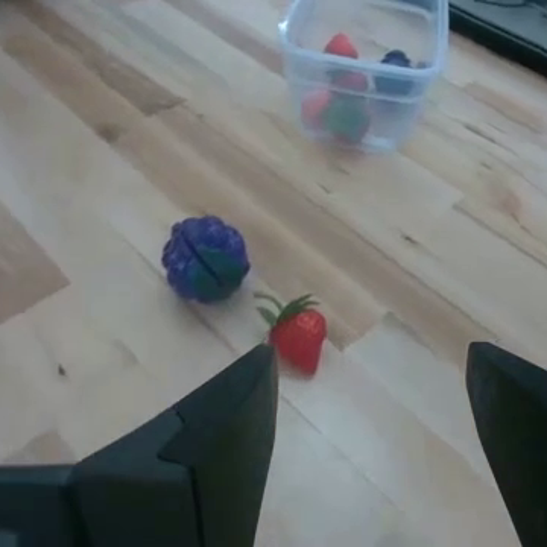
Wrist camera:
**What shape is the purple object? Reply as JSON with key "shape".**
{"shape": "round"}

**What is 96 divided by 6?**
It's 16.

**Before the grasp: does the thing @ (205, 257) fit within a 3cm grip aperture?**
no

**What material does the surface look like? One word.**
Wood

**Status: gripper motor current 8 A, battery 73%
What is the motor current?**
The gripper motor current is 8 A.

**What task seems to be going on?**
The gripper seems to be picking up toy fruit, perhaps to put it in the container.

